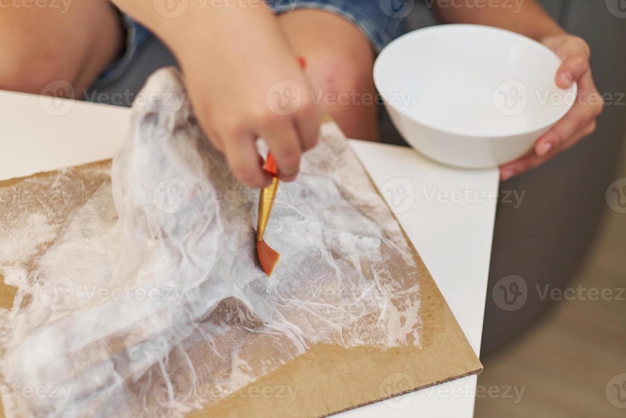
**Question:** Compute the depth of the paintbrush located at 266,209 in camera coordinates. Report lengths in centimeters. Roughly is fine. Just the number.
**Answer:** 46

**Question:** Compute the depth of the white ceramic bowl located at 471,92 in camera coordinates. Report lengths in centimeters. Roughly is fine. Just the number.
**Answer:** 61

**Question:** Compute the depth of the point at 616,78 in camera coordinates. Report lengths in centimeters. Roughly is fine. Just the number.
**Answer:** 70

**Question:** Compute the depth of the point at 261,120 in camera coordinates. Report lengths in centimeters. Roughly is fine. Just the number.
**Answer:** 40

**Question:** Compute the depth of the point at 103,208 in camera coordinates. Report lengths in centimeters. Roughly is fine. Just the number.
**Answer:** 52

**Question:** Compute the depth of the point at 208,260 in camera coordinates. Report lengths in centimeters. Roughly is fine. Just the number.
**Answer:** 45

